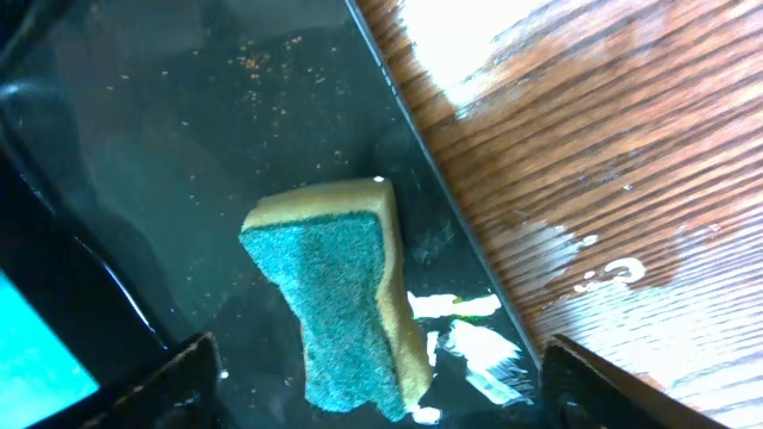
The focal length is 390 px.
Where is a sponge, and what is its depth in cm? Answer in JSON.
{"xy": [318, 237], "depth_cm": 13.3}
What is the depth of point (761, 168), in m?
0.12
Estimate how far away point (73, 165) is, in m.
0.18
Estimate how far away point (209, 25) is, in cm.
14.1
